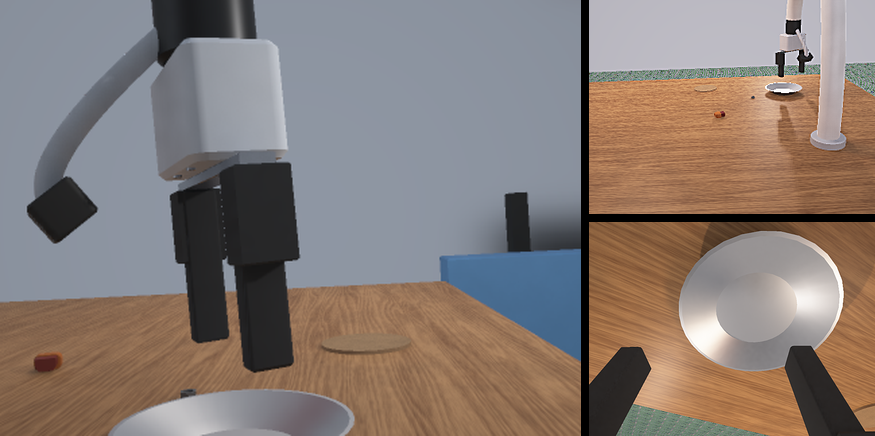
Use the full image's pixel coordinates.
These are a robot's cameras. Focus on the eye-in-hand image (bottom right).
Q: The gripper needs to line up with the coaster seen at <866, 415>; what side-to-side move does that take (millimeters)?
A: Right 266 mm
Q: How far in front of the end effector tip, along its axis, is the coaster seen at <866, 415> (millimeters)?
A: 67 mm
